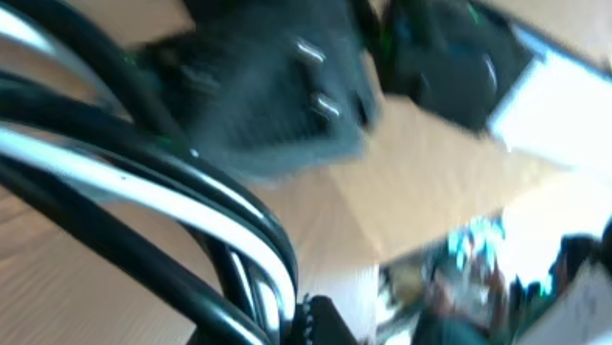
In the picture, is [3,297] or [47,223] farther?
[47,223]

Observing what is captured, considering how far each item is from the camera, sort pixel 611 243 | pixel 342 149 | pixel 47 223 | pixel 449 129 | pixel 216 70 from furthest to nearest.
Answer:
1. pixel 449 129
2. pixel 611 243
3. pixel 47 223
4. pixel 342 149
5. pixel 216 70

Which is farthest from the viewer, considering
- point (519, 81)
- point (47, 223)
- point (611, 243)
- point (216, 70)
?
point (611, 243)

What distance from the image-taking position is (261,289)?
85mm

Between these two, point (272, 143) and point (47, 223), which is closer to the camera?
point (272, 143)

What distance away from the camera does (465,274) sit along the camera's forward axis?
299.5 cm

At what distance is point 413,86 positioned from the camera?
0.266 metres

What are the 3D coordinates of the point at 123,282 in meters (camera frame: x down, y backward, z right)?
(0.082, -0.374, -0.137)

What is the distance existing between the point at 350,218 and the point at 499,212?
302 millimetres

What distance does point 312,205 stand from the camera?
861 millimetres

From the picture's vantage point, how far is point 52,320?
304 mm

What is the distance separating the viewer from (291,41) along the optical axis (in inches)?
6.67

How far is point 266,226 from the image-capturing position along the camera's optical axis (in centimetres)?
8.4

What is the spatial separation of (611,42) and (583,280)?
624 mm

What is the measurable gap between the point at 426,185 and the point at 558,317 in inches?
23.93

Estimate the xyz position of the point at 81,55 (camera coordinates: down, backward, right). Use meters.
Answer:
(-0.019, -0.080, -0.037)

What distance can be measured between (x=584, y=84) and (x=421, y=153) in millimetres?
738

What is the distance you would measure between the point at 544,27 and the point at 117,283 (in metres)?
0.834

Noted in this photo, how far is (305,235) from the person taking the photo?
765 mm

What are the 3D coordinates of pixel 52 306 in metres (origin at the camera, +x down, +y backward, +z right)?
(0.084, -0.308, -0.158)

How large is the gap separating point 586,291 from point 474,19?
0.276 metres

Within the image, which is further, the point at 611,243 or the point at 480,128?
the point at 611,243

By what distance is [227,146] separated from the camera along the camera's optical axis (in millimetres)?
156
